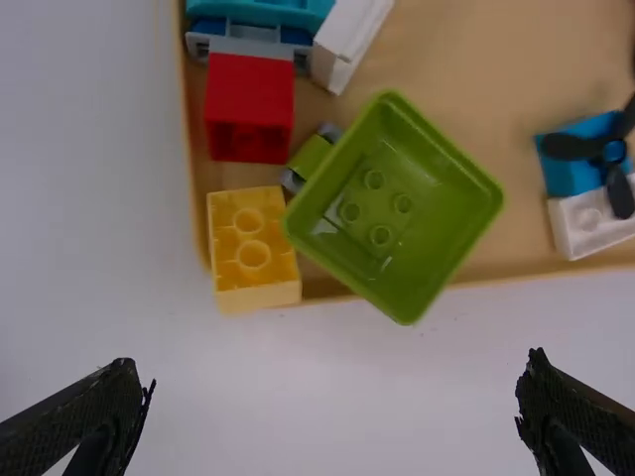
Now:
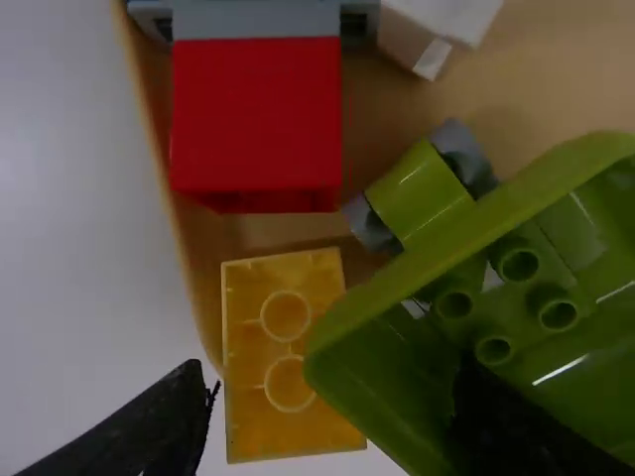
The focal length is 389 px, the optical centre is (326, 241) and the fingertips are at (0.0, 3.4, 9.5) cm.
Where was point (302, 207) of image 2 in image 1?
[261, 156]
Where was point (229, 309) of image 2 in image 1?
[214, 219]
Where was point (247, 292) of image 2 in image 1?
[227, 210]
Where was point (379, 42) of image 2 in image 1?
[312, 71]
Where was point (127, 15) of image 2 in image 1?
[183, 40]
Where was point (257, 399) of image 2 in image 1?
[233, 267]
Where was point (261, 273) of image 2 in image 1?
[232, 203]
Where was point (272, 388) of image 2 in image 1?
[241, 258]
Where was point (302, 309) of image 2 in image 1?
[258, 221]
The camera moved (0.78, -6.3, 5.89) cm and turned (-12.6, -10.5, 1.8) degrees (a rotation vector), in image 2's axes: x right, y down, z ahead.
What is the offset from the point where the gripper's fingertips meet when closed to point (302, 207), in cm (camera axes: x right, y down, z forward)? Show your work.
Same point in image 1: (261, 156)
Lens distortion: small
With the camera's turn undone = (261, 156) rotated by (12.6, 10.5, -1.8) degrees = (327, 63)
Parallax in y = 63 - 207 = -144 px
Pixels from centre = 63 - 241 = -178 px
Depth = (focal length * move down - pixels from centre * move ahead) / parallax = (389 * (-6.3) - (-178) * 5.89) / (-144) = (-2450.7 - (-1048.42)) / (-144) = -1402.28 / (-144) = 9.7 cm
Right of the camera = (x - centre x) * depth / focal length = (302 - 326) * 9.7 / 389 = -0.6 cm
Down from the camera = (y - centre y) * depth / focal length = (207 - 241) * 9.7 / 389 = -0.8 cm
Offset = (right, down, depth) - fingertips = (-0.6, -0.8, 9.7) - (0.0, 3.4, 9.5) = (-0.6, -4.2, 0.2) cm
Between the fingers? no
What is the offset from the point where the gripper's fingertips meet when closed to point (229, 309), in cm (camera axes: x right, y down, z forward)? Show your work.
Same point in image 1: (214, 219)
Lens distortion: small
With the camera's turn undone = (214, 219) rotated by (12.6, 10.5, -1.8) degrees = (284, 135)
Parallax in y = 135 - 309 = -174 px
Pixels from centre = 135 - 241 = -106 px
Depth = (focal length * move down - pixels from centre * move ahead) / parallax = (389 * (-6.3) - (-106) * 5.89) / (-174) = (-2450.7 - (-624.34)) / (-174) = -1826.36 / (-174) = 10.5 cm
Right of the camera = (x - centre x) * depth / focal length = (229 - 326) * 10.5 / 389 = -2.6 cm
Down from the camera = (y - centre y) * depth / focal length = (309 - 241) * 10.5 / 389 = 1.8 cm
Offset = (right, down, depth) - fingertips = (-2.6, 1.8, 10.5) - (0.0, 3.4, 9.5) = (-2.6, -1.6, 1.0) cm
Between the fingers? no
